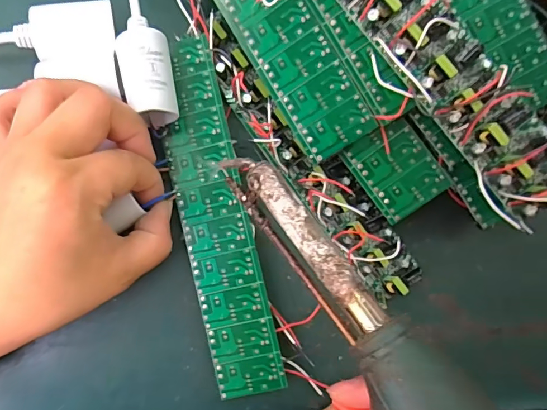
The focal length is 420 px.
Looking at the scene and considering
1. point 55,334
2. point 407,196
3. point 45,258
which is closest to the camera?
point 45,258

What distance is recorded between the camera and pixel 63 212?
0.156 meters

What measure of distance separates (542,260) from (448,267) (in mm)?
63

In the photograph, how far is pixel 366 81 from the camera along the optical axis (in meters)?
0.233

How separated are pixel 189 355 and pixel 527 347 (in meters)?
0.215

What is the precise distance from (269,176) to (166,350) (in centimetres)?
12.9

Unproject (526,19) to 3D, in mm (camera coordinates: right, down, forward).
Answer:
(129, -96, 255)

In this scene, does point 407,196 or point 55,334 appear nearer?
point 55,334

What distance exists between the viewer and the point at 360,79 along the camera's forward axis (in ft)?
0.765

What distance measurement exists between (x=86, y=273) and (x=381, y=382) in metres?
0.127

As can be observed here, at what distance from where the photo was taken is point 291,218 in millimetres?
176

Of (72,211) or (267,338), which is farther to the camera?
(267,338)

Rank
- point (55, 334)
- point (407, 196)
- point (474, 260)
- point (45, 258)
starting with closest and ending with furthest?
point (45, 258) → point (55, 334) → point (407, 196) → point (474, 260)

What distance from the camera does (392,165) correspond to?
0.251 m

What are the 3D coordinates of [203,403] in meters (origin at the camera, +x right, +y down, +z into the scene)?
(-0.042, 0.119, 0.239)

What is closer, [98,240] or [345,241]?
[98,240]

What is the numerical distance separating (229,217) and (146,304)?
70mm

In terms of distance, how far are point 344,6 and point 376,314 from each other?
0.155 m

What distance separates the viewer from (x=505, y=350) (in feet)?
0.931

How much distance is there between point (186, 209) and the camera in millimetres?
234

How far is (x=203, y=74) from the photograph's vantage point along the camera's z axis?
238mm

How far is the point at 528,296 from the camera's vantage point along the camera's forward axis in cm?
29.5

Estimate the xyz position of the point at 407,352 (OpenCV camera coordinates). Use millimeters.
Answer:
(46, 52, 152)
